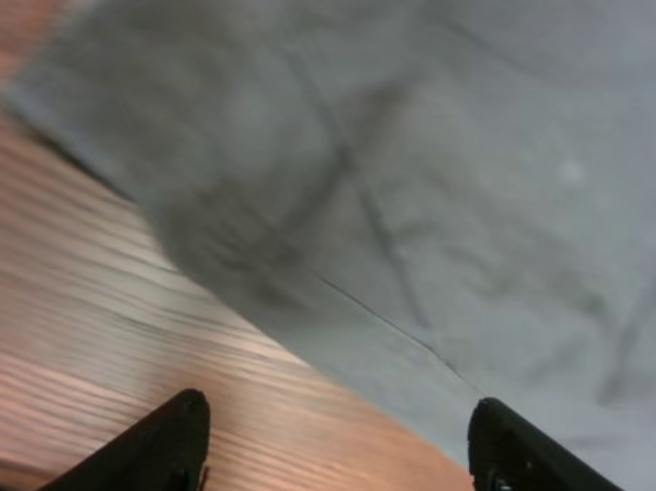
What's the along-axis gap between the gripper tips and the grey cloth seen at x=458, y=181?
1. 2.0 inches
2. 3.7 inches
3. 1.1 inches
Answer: 2
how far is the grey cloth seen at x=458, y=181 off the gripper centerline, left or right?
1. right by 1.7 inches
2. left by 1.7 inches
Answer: 1
